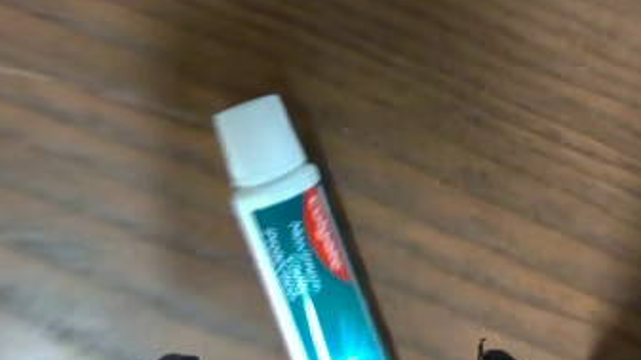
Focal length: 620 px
Q: the depth at point 541,235 (centimeters)? Digits only.
A: 17.7
Q: How far away does point 546,180 sit from the point where this was shot (centimeters)? Digits only.
A: 17.6
Q: Distance between point 457,260 and point 611,67 please
Report lengths in centimeters. Digits only.
A: 7.2
Q: Camera-to-point 442,84 range (centimeters)? Digits only.
A: 16.8
